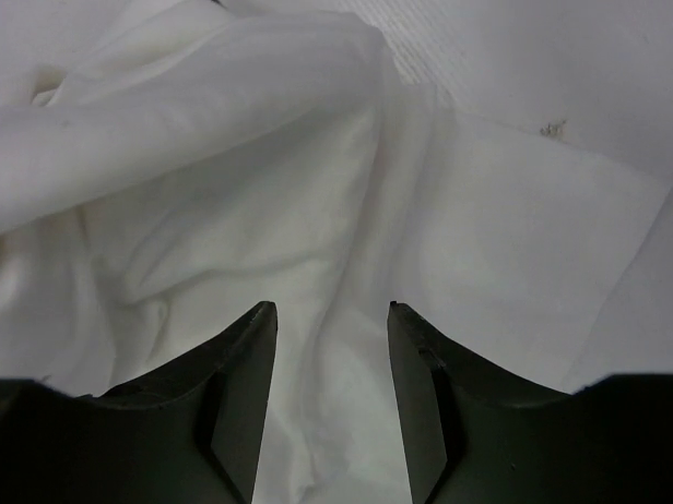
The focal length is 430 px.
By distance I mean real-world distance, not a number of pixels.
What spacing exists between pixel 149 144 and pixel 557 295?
7.28 inches

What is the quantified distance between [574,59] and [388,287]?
13.5 cm

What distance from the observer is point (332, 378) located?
0.22 m

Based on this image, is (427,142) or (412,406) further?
(427,142)

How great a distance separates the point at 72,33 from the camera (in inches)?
9.11

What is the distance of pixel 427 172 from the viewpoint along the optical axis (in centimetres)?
20.6

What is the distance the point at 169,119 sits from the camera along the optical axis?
0.499 feet

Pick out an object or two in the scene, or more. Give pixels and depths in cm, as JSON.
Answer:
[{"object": "t-shirt", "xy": [204, 189], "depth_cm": 17.8}]

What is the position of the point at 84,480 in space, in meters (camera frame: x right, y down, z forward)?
(-0.027, 0.024, 0.045)

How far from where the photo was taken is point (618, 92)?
19.4 cm

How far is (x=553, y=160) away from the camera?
7.82 inches

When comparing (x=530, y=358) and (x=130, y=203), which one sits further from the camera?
(x=530, y=358)

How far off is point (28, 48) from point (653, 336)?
0.35 metres

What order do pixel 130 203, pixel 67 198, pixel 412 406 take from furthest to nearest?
1. pixel 130 203
2. pixel 67 198
3. pixel 412 406

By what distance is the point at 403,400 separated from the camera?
4.68 inches

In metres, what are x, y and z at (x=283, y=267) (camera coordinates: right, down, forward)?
(-0.024, 0.007, 0.194)

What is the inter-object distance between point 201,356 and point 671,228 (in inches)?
8.15

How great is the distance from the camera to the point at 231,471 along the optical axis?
0.295 feet
